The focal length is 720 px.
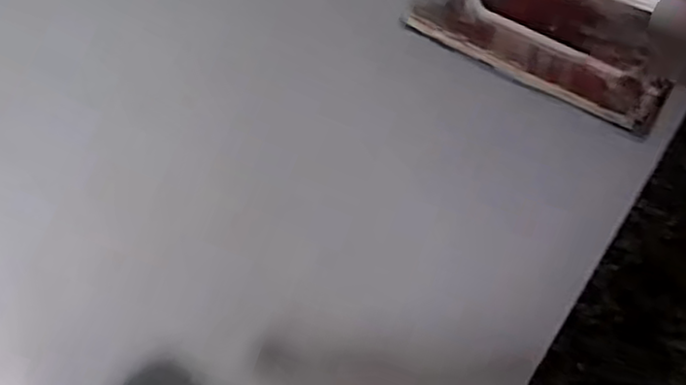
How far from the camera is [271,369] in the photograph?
0.603 m

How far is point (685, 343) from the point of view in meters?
0.671

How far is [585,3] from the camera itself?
545mm

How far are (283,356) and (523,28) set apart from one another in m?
0.327

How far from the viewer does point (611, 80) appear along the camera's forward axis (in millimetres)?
555

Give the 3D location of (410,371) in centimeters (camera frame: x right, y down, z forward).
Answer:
(5.8, 15.0, 61.9)

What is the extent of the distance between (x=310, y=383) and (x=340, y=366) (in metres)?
0.028

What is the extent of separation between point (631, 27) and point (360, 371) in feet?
1.149

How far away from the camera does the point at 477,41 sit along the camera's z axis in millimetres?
566

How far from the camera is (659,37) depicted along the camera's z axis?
0.542m

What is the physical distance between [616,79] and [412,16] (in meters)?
0.167

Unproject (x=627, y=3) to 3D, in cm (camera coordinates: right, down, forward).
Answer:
(21.5, -14.3, 53.3)

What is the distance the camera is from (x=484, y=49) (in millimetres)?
564

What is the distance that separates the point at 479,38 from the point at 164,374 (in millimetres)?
373

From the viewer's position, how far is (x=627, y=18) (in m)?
0.543

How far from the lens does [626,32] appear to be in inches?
21.59

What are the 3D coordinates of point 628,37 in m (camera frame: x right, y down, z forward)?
(0.222, -0.121, 0.550)

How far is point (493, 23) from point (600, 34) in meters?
0.083
